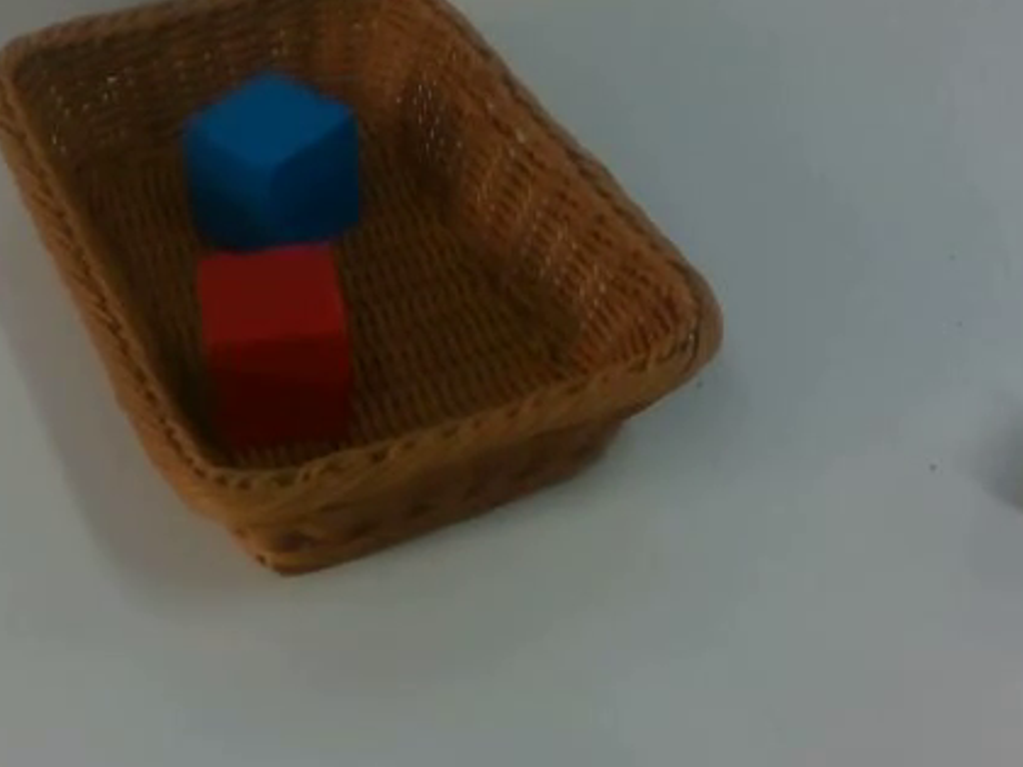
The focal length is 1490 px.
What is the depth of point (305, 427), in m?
0.54
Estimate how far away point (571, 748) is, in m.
0.47
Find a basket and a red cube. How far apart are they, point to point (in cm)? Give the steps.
Basket: at (427, 490), depth ≈ 49.2 cm
Red cube: at (274, 344), depth ≈ 50.5 cm
Gap in the image plane ≈ 7.1 cm
Depth gap = 50.5 − 49.2 = 1.3 cm
Distance = √(gap in the image plane² + depth gap²) = √(7.1² + 1.3²) = 7.2 cm
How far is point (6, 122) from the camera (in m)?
0.59
